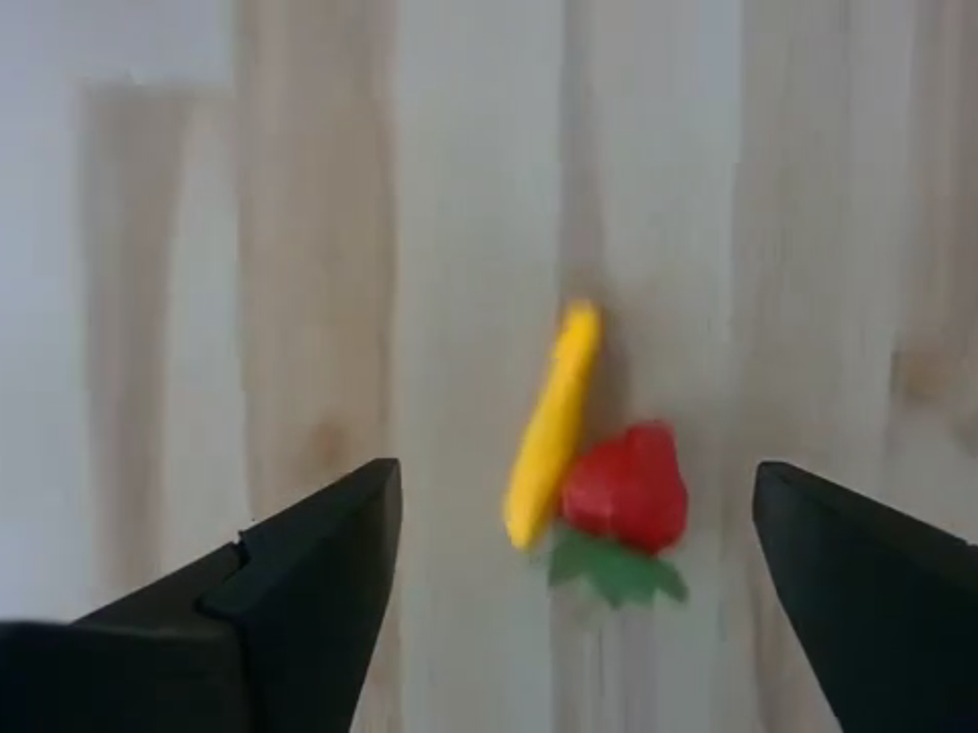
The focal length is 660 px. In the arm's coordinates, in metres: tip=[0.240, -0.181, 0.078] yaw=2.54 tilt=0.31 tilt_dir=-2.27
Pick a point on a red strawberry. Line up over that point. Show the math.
Red strawberry: at (632, 489)
Going straight down, the gripper lands at: (553, 435)
Offset right in the image ~ 0.019 m
Offset up in the image ~ -0.012 m
Image right, in the arm's axes = (cos(yaw), sin(yaw)) = (cos(2.54), sin(2.54)) = (-0.824, 0.566)
Image up, in the arm's axes = (-sin(yaw), cos(yaw)) = (-0.566, -0.824)
Move = offset right * image right + offset up * image up = 0.019 * (-0.824, 0.566) + (-0.012) * (-0.566, -0.824) = (-0.009, 0.021) m
Goal = tip + move = (0.240, -0.181) + (-0.009, 0.021) = (0.231, -0.160) m
Distance to move = sqrt((-0.009)**2 + 0.021**2) = 0.023 m
Lined up before the move (within 0.02 m)? 0.023 >= 0.02, so no
